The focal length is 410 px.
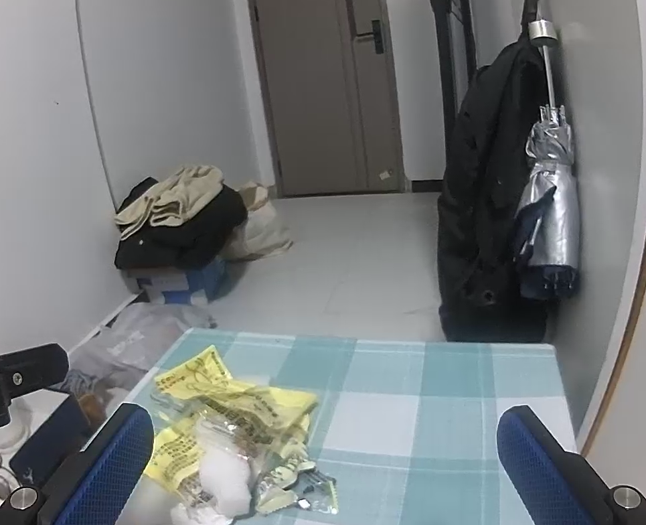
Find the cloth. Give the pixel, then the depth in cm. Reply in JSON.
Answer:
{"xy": [450, 427], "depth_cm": 30.9}

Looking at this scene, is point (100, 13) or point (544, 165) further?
point (100, 13)

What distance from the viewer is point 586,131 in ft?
1.190

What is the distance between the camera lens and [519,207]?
41.7cm

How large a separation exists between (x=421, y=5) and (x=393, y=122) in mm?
742

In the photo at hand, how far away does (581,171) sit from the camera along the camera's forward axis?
1.282 ft

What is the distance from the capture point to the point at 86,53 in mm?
1121

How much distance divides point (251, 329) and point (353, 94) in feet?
5.412

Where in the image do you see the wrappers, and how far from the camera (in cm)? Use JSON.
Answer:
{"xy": [236, 404], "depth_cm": 33.4}

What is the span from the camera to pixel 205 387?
335 millimetres

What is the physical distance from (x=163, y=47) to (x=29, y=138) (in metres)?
0.856

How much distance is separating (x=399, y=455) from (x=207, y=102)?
2.036m

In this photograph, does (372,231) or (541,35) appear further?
(372,231)

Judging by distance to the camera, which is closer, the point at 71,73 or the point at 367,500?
the point at 367,500

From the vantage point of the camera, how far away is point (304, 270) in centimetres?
162.2

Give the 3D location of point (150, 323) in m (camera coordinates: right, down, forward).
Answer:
(-0.495, 0.170, 1.100)

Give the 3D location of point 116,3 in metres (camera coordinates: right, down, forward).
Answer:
(-0.790, -1.007, 1.211)

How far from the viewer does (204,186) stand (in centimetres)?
138.1

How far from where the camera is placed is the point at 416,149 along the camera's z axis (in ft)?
7.774
